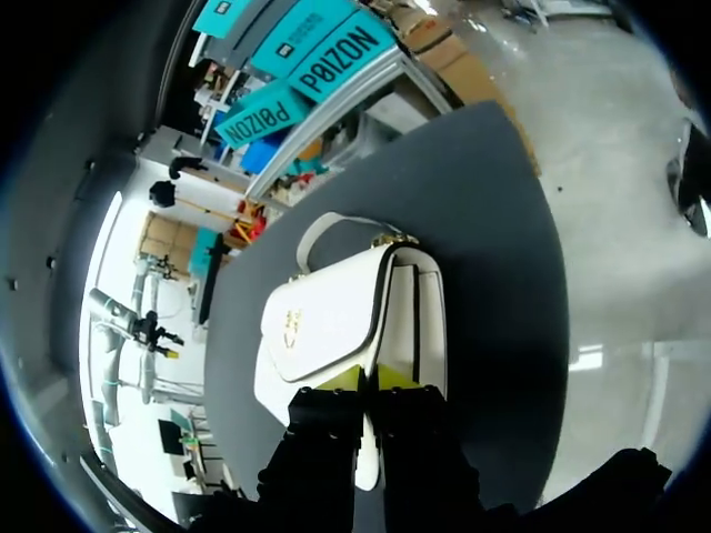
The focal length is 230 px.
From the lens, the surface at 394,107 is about 88cm away.
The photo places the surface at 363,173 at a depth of 28cm.
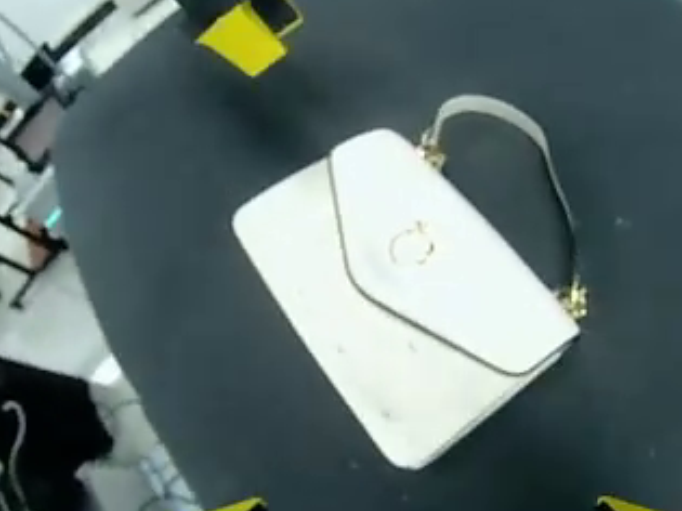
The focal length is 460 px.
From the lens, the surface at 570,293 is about 27cm away.
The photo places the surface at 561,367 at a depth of 26cm.
